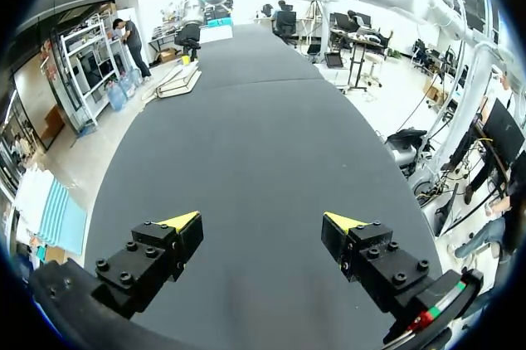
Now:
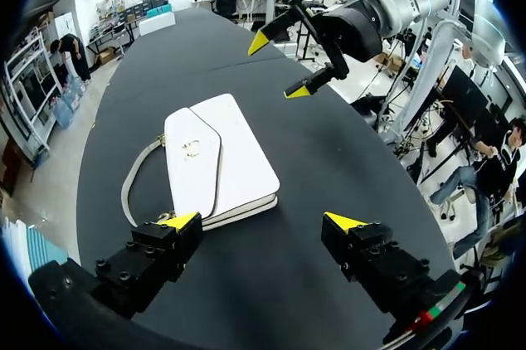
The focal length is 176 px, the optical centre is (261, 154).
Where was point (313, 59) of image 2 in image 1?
[365, 88]
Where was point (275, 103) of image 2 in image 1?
[300, 118]
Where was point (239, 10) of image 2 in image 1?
[299, 31]
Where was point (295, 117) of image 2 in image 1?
[314, 132]
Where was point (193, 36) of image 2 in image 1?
[245, 51]
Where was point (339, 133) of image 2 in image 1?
[354, 152]
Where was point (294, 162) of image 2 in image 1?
[298, 170]
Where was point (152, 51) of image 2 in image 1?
[206, 59]
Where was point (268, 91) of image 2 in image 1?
[296, 107]
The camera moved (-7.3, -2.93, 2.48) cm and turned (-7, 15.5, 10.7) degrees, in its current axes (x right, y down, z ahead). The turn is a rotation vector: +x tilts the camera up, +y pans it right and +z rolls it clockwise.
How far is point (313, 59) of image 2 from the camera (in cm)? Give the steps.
In image 1: (365, 88)
Lens distortion: too large to triangulate
Depth ≈ 218.0 cm
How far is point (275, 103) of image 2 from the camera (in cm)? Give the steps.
In image 1: (300, 118)
Lens distortion: small
Corrected for the turn = (300, 118) rotated by (7, -15.5, -10.7) degrees = (243, 93)
Shift in x = 243 − 275 = -32 px
Pixels from centre = 243 − 261 = -18 px
Depth = (focal length × move right − pixels from centre × move ahead) ÷ shift = (176 × (-7.3) − (-18) × 2.48) ÷ (-32) = (-1284.8 − (-44.64)) ÷ (-32) = -1240.16 ÷ (-32) = 38.8 cm
